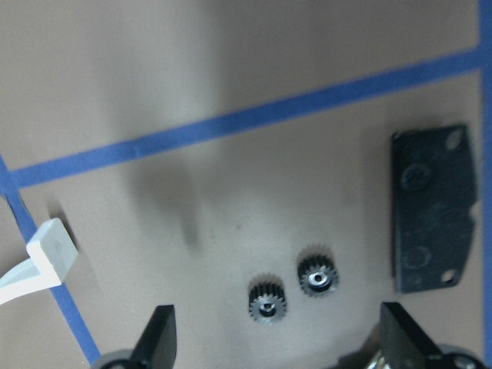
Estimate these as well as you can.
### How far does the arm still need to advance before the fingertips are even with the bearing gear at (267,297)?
approximately 0.042 meters

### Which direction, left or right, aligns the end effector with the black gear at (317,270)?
right

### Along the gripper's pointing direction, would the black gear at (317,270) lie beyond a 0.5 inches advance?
yes

